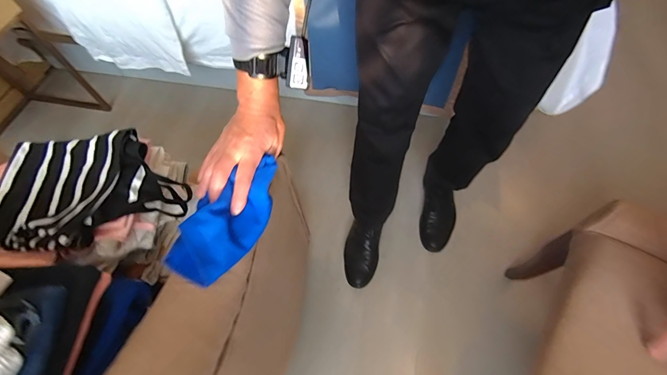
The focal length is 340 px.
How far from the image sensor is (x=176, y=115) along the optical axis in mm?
1365

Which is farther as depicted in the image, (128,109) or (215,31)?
(128,109)

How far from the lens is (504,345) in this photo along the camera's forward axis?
0.918 m

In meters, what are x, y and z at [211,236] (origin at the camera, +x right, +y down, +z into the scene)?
(-0.157, 0.063, 0.434)

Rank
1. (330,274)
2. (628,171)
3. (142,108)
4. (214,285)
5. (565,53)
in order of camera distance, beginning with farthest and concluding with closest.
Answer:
1. (142,108)
2. (628,171)
3. (330,274)
4. (565,53)
5. (214,285)

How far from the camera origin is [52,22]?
1243 millimetres

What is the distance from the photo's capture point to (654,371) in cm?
56.0

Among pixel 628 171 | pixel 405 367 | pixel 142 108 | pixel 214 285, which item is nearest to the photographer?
pixel 214 285

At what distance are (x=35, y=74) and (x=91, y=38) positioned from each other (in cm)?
59.7

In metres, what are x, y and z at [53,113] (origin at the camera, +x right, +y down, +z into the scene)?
(-1.196, -0.316, 1.438)

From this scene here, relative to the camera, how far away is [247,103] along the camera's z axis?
0.490 m

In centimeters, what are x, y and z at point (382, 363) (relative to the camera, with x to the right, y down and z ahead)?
(13.3, 47.6, 90.8)

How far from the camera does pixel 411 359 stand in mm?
919

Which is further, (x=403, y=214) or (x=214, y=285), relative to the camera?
(x=403, y=214)

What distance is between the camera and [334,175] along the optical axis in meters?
1.158

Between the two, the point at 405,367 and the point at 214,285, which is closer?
the point at 214,285

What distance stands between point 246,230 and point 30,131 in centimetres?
138.8

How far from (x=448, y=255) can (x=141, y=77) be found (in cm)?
143.9

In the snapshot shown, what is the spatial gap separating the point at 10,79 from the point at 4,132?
0.788 ft

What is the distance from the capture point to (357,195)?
95.8 cm

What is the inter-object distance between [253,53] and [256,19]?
0.041m

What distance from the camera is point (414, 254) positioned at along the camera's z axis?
1047mm

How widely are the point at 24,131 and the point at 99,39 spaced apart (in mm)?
530
